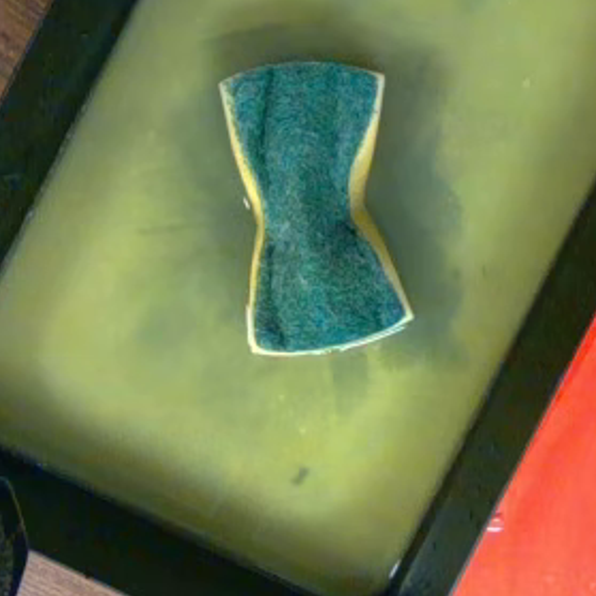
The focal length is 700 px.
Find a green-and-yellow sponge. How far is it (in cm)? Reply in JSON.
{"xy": [308, 210], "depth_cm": 21.7}
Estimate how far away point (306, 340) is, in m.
0.219
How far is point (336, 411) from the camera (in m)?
0.247
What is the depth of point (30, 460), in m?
0.240
